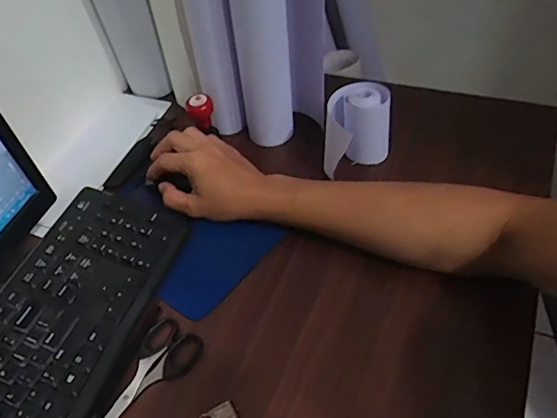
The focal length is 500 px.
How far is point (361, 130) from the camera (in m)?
0.549
